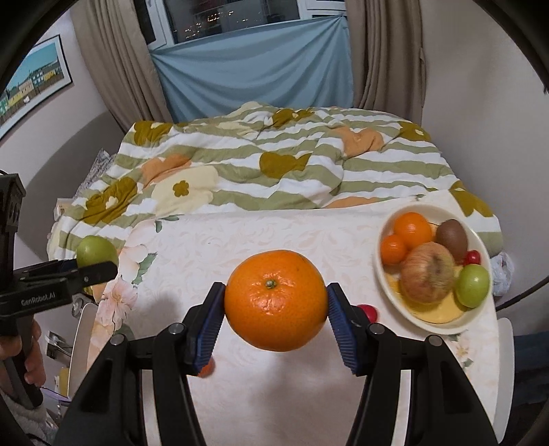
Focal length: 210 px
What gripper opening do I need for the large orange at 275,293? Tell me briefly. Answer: Just about 5.3 cm.
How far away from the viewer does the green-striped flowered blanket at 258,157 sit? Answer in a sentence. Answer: It's about 70.7 cm away.
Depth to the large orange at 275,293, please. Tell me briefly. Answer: Approximately 9.6 cm.
